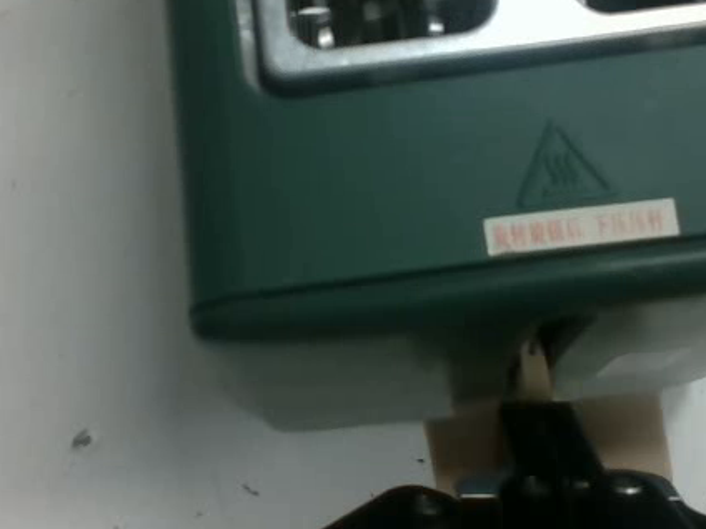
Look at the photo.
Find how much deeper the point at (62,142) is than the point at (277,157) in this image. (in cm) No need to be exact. 17 cm
